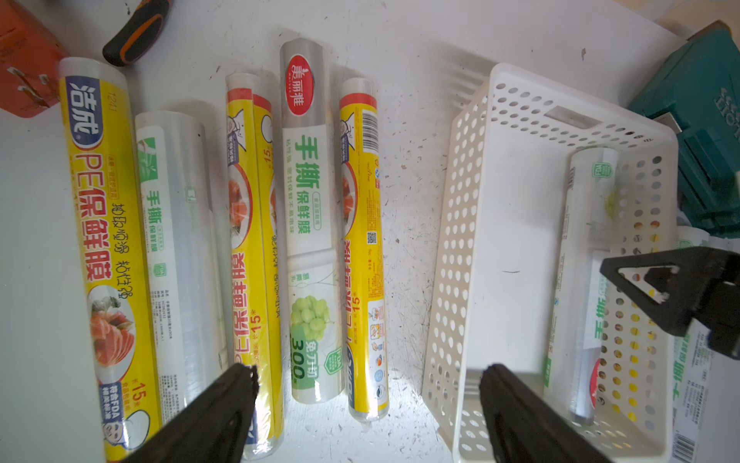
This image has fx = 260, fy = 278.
Where along the depth axis is the yellow roll, counting from the camera? Answer in metres. A rough figure will do.
0.25 m.
Before I pick it up, is the yellow roll wider than 0.069 m? True or false?
False.
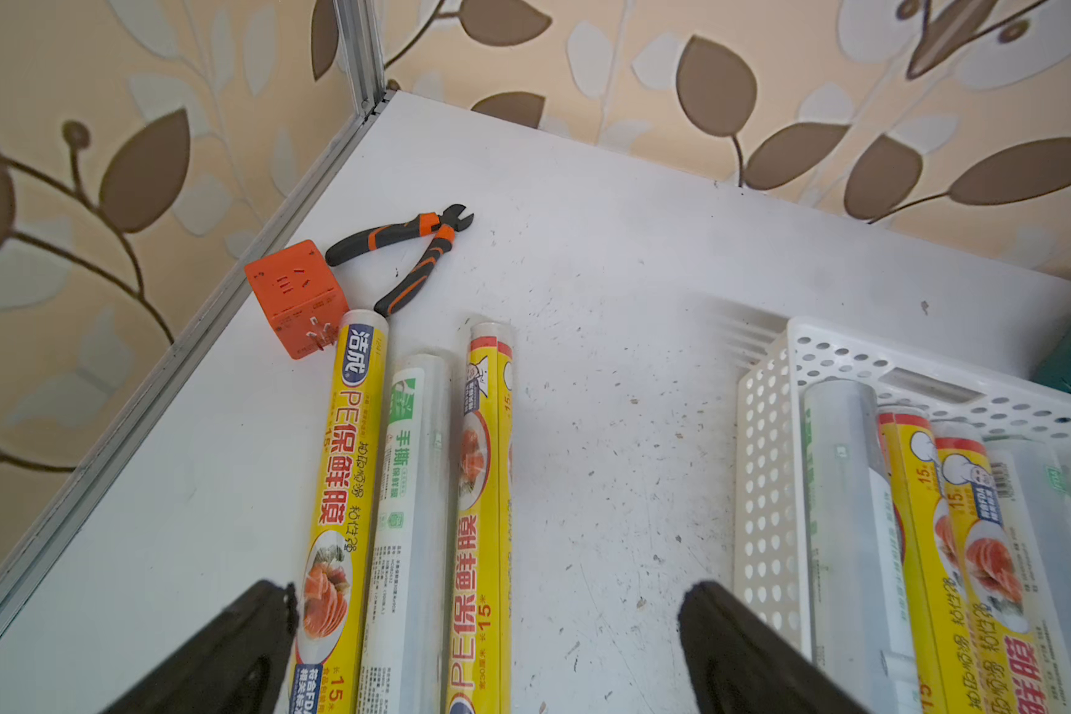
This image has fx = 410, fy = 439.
Where along the depth axis is the orange cube, counting from the camera? Answer in metres. A rough figure will do.
0.32 m.
Before I pick it up, is the orange cube wider than 0.1 m? True or false?
False.
